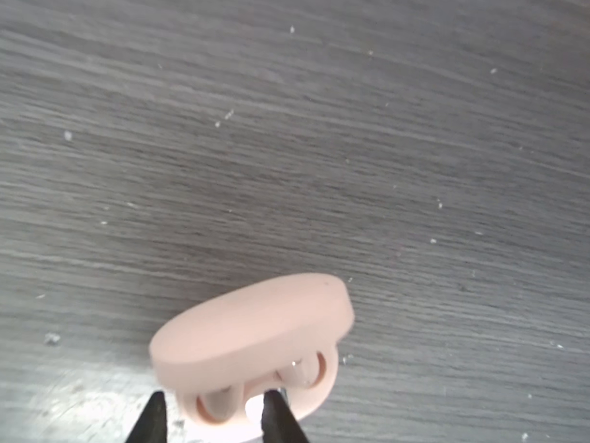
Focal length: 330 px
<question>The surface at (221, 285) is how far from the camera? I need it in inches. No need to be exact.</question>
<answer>5 inches</answer>
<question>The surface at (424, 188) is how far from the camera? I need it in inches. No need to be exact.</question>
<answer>6 inches</answer>
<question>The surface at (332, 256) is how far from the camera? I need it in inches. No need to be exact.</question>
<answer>6 inches</answer>
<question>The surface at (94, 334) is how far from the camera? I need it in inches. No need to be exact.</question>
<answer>4 inches</answer>
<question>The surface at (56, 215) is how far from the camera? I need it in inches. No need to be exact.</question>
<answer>4 inches</answer>
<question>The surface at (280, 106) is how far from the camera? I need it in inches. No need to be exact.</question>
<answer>5 inches</answer>
